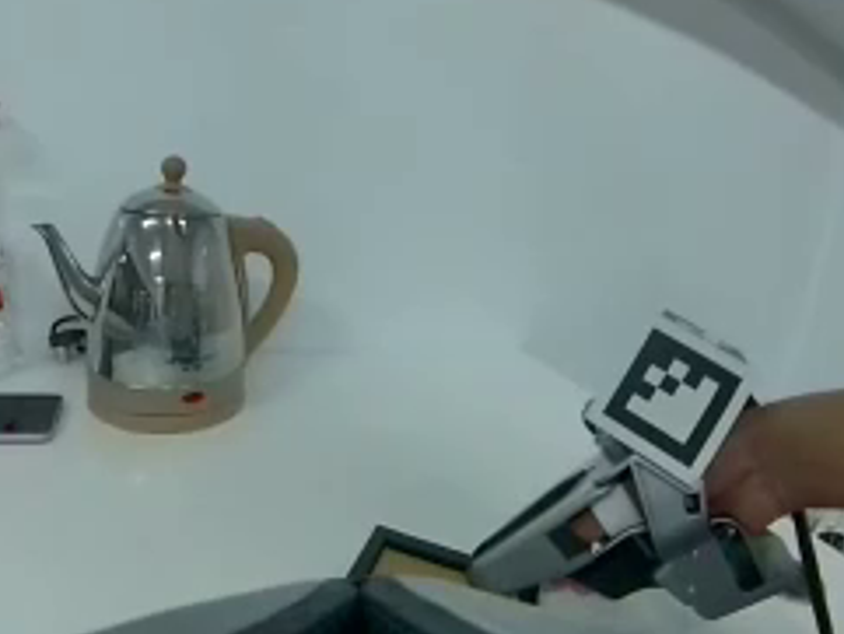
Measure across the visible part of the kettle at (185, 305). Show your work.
Real size ≈ 22.4 cm
Edge pixels: (150, 189), (220, 421)
Apparent size = √((220 - 150)² + (421 - 189)²) = 242 px
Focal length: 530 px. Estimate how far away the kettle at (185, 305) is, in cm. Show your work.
Distance = focal length · real size / apparent size = 530 · 22.4 / 242 = 49.1 cm
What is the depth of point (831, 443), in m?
0.213
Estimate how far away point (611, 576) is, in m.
0.282
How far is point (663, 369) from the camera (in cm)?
24.1
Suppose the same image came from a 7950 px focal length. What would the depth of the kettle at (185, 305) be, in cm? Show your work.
Distance = focal length · real size / apparent size = 7950 · 22.4 / 242 = 735.9 cm
